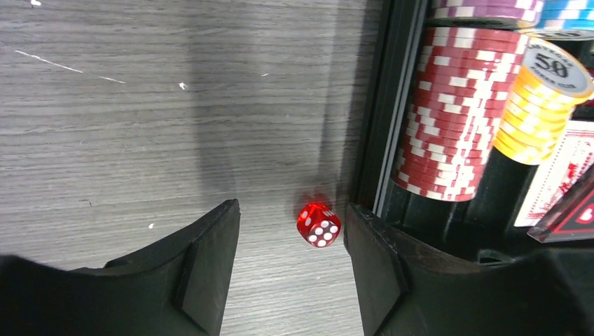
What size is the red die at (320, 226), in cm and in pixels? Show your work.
Physical size ~ 2.3 cm
Opposite edges: (302, 211), (334, 238)
Size in the image = sqrt((334 - 302)**2 + (238 - 211)**2) = 42 px
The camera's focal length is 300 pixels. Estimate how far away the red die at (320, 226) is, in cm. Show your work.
Depth = focal length * physical size / size in the image = 300 * 2.3 / 42 = 16.4 cm
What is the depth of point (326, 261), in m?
0.19
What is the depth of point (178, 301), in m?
0.07
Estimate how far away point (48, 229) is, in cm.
14.3
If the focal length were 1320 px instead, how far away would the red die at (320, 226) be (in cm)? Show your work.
Depth = focal length * physical size / size in the image = 1320 * 2.3 / 42 = 72.3 cm
